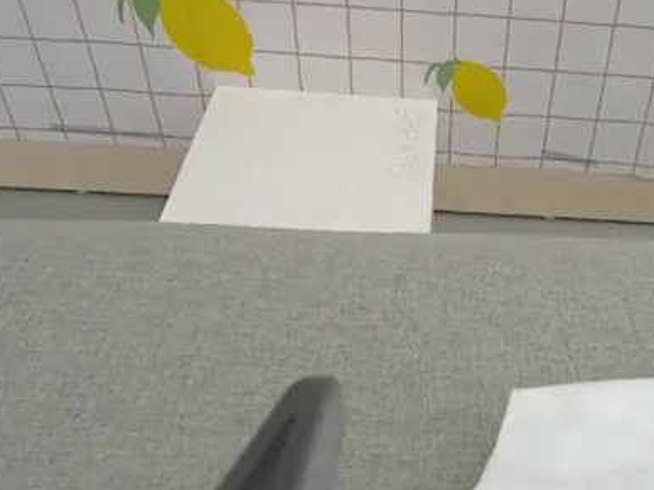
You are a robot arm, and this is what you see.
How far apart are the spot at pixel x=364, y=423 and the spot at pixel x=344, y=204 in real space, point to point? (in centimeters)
~46.1 cm
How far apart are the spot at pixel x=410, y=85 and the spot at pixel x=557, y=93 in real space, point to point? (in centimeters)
~14.6 cm
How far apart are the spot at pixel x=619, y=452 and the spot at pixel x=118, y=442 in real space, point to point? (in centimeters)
~15.5 cm
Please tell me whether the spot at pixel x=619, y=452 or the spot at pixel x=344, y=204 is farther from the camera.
The spot at pixel x=344, y=204
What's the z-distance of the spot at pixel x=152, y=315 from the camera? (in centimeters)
~31.6 cm
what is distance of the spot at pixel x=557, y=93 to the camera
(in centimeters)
~81.4 cm
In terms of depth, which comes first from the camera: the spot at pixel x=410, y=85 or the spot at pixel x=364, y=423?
The spot at pixel x=364, y=423
